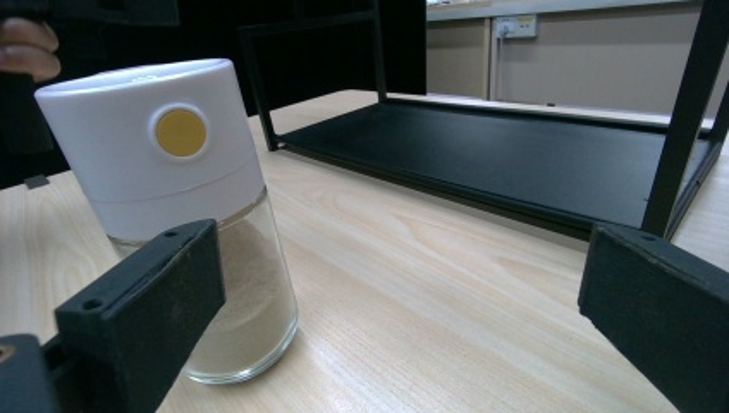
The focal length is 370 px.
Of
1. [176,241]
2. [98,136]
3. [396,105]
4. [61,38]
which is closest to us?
[176,241]

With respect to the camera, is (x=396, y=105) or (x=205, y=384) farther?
(x=396, y=105)

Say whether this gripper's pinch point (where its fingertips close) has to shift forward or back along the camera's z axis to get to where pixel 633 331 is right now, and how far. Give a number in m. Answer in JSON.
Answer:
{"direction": "back", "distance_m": 0.036}

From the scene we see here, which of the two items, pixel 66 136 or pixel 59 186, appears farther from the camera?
pixel 59 186

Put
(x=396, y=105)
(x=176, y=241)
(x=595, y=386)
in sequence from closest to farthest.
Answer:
(x=176, y=241)
(x=595, y=386)
(x=396, y=105)

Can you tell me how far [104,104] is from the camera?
10.5 cm

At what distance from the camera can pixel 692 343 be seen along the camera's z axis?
0.064 metres

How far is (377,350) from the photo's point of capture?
177 millimetres

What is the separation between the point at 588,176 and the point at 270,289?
26.8cm

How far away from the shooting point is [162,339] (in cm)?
6.6

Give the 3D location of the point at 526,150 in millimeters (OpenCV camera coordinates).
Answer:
(156, -55, 355)

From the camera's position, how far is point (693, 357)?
0.064 meters

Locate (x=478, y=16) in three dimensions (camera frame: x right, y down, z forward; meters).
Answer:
(0.415, -0.686, 1.329)

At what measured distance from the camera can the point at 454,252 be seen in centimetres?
23.6

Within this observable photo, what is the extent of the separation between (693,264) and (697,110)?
0.147 metres

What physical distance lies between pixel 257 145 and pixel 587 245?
39.1cm

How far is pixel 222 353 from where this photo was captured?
0.158m

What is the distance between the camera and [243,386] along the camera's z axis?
16.8 cm

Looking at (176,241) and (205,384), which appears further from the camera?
(205,384)

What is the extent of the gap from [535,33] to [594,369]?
1389 mm

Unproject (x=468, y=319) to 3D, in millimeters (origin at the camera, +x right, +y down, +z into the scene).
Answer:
(53, 56, 186)

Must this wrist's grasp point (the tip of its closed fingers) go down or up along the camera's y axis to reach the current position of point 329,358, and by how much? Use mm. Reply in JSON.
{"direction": "down", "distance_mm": 63}

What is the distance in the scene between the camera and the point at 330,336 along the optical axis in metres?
0.188

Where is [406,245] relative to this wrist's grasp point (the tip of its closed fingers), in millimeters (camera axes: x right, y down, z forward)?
(20, 17, 136)

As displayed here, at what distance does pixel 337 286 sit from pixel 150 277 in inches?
6.42

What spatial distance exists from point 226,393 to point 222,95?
5.04 inches

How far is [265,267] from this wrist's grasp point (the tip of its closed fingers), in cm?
7.0
